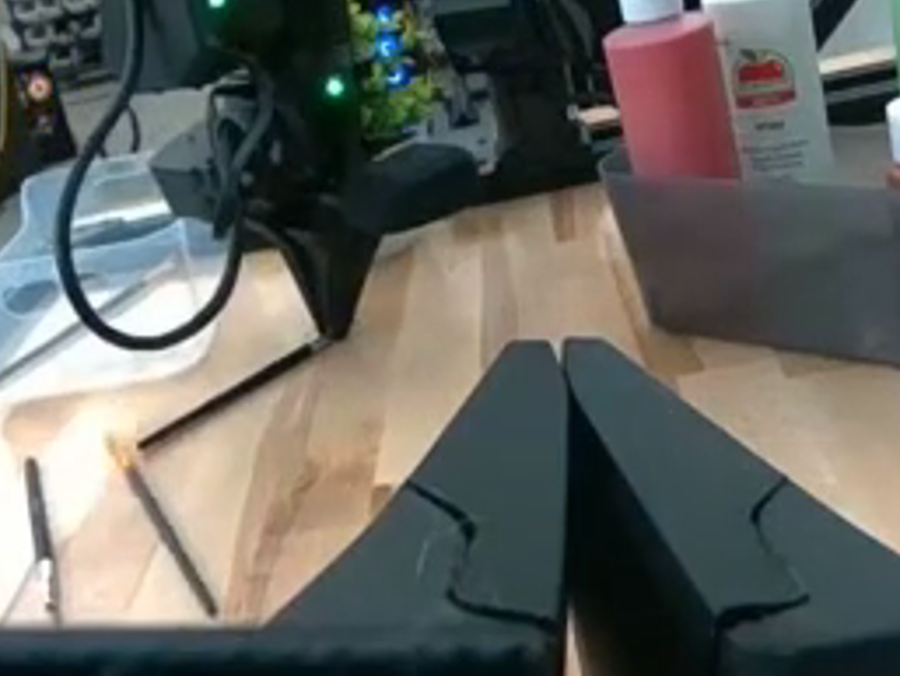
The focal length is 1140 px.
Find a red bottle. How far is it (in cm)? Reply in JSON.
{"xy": [660, 50], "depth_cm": 49.9}
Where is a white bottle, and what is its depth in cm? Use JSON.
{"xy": [761, 5], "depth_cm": 52.8}
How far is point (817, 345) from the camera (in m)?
0.48
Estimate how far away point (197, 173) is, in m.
0.54
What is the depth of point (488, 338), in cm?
57.3
